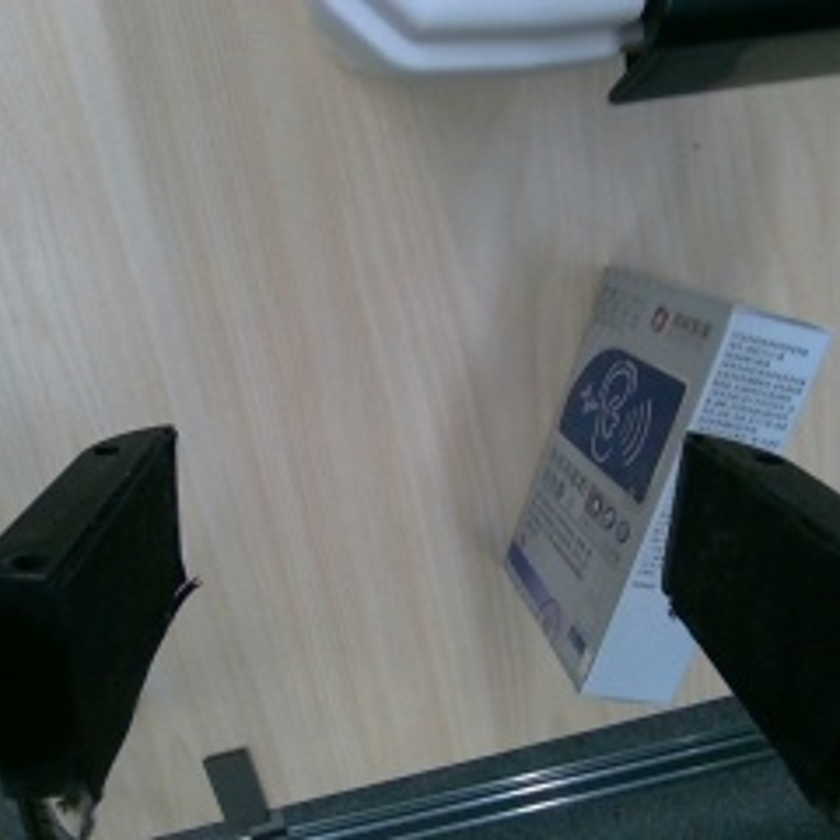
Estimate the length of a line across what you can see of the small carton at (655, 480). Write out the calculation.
Physical size ≈ 13.2 cm
Opposite edges: (581, 690), (720, 301)
Size in the image = √((720 − 581)² + (690 − 301)²) = 413 px
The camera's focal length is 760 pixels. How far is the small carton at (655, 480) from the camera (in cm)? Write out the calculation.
Depth = focal length × physical size ÷ size in the image = 760 × 13.2 ÷ 413 = 24.3 cm
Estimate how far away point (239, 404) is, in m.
0.297
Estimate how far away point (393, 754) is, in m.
0.365
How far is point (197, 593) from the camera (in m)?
0.322
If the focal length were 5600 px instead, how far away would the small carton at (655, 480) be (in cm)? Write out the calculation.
Depth = focal length × physical size ÷ size in the image = 5600 × 13.2 ÷ 413 = 179.0 cm
